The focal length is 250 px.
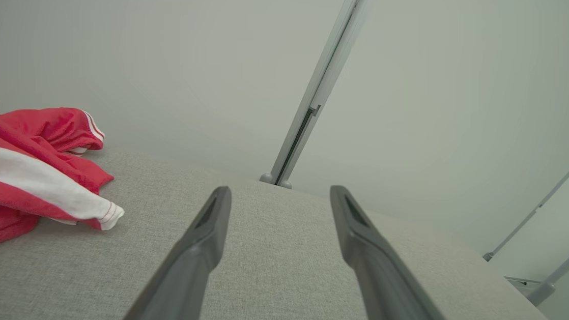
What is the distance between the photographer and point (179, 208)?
316mm

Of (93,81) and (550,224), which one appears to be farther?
(550,224)

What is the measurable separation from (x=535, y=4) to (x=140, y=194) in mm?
1084

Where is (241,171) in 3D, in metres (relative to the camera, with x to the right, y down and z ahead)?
(-0.138, 0.036, 0.805)

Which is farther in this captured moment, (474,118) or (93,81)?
(474,118)

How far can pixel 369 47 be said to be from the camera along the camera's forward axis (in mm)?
686

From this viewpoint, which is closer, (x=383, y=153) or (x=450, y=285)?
(x=450, y=285)

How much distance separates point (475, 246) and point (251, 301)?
1.230 meters

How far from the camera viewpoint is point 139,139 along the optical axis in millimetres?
719

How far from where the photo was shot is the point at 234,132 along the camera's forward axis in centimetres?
74.8

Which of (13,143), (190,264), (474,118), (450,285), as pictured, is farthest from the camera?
(474,118)

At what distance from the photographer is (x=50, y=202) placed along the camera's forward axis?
19.8 centimetres

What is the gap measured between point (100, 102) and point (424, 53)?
2.959 ft

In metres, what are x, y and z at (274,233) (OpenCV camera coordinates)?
(-0.013, 0.102, 0.340)

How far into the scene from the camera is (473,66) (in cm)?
73.2

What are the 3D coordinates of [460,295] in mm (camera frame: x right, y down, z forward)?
(293, 224, 385)

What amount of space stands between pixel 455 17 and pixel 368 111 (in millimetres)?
334

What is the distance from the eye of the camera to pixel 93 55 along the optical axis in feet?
2.005

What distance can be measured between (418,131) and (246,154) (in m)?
0.558

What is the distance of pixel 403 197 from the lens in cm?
90.7

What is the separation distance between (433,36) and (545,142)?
62.7 centimetres

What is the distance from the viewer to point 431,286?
1.220 ft

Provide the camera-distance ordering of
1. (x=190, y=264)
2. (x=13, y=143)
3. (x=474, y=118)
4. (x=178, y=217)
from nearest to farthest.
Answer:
(x=190, y=264) → (x=13, y=143) → (x=178, y=217) → (x=474, y=118)
